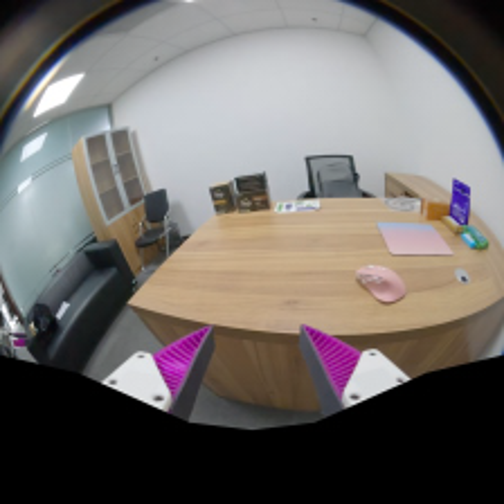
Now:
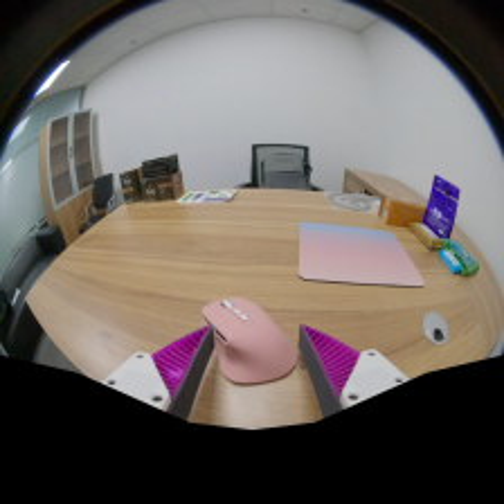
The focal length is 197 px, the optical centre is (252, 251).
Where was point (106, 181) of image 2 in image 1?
[159, 196]
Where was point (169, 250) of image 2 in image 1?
[302, 246]
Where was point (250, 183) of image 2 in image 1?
[310, 192]
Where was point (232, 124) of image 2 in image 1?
[281, 138]
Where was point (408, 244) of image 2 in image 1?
[441, 231]
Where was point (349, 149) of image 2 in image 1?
[384, 153]
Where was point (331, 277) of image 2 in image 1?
[406, 252]
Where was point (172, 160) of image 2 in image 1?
[263, 177]
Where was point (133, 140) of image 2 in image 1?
[183, 156]
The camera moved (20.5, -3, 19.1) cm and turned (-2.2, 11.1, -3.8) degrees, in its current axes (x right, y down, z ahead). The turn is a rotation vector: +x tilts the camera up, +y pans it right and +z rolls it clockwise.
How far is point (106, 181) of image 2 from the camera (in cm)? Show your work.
Same point in image 1: (159, 196)
Lens distortion: too large to triangulate
Depth ≈ 162.9 cm
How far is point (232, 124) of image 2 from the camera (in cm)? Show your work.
Same point in image 1: (281, 138)
Lens distortion: too large to triangulate
Depth ≈ 150.7 cm
